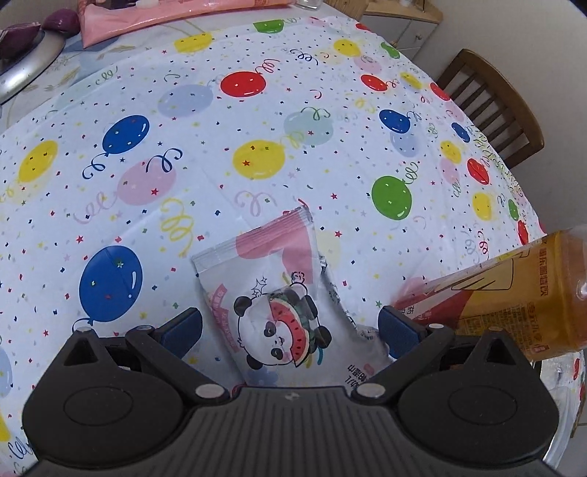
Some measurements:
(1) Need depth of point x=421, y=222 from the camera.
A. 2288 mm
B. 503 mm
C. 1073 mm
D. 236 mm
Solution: D
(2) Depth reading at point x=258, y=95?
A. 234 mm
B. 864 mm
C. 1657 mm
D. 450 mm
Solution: A
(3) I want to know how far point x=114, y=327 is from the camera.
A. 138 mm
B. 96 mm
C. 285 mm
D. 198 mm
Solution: A
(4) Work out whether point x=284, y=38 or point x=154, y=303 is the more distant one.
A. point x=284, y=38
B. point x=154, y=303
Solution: A
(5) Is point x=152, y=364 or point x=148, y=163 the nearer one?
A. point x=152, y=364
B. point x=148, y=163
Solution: A
